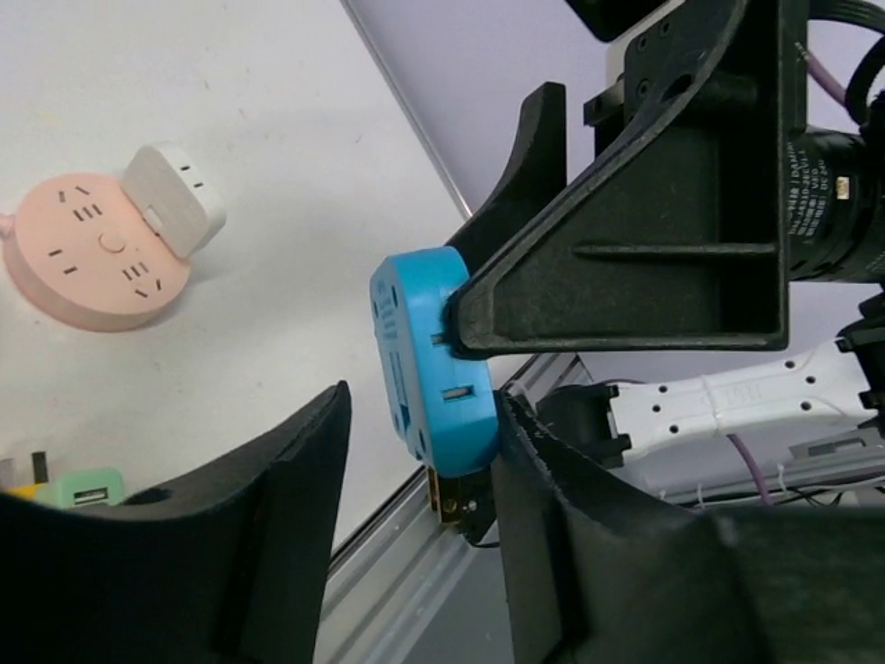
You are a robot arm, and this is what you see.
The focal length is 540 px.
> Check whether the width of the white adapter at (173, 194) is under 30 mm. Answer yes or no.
No
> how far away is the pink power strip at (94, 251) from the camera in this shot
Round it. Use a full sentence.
From the viewpoint of this photo, the pink power strip at (94, 251) is 13 in away.
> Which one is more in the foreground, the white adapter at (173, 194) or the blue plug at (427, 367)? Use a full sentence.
The white adapter at (173, 194) and the blue plug at (427, 367) differ in depth, and the closer of them is the blue plug.
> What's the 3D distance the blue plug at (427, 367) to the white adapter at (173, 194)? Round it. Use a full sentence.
The blue plug at (427, 367) and the white adapter at (173, 194) sit about 11 in from each other.
